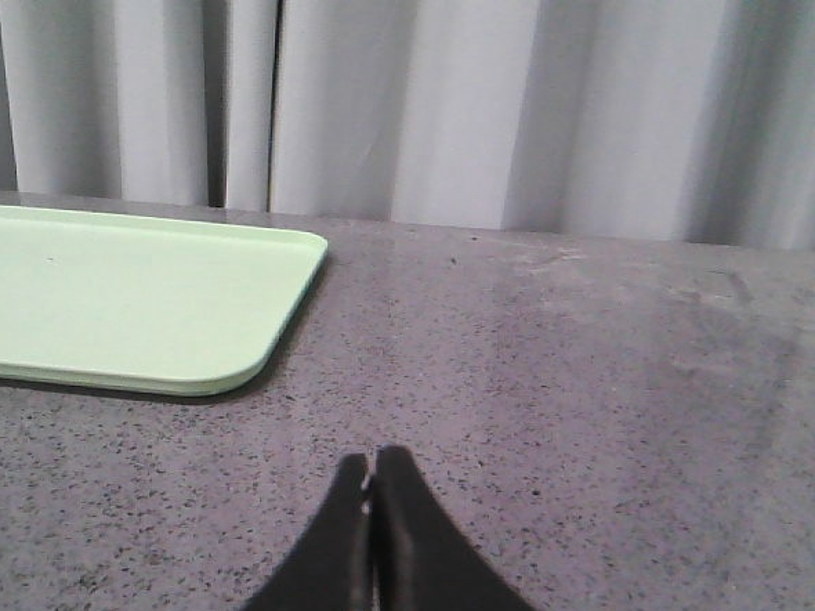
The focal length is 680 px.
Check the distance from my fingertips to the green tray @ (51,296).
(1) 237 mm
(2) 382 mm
2
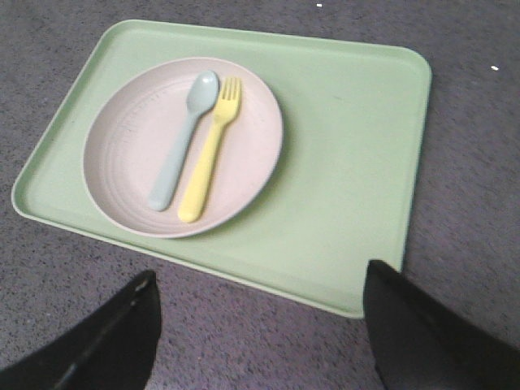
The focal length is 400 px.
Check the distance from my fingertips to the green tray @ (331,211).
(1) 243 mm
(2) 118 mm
1
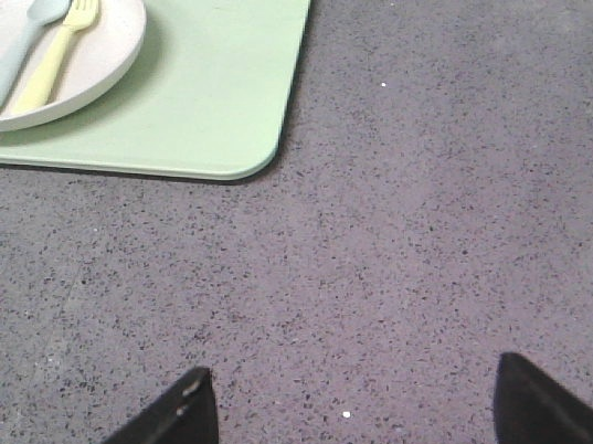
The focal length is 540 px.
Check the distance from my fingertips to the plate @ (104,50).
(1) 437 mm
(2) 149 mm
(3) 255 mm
1
